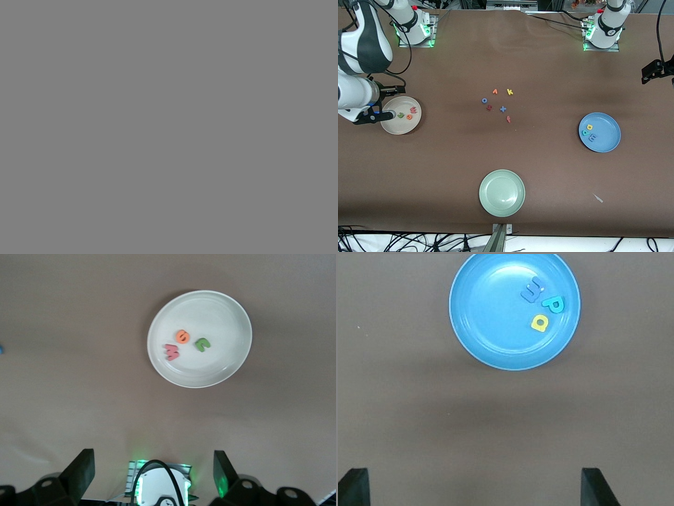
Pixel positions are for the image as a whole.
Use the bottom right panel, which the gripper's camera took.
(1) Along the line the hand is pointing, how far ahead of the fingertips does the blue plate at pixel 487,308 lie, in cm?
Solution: 40 centimetres
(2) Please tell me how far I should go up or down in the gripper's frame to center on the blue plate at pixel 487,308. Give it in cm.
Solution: up: 8 centimetres
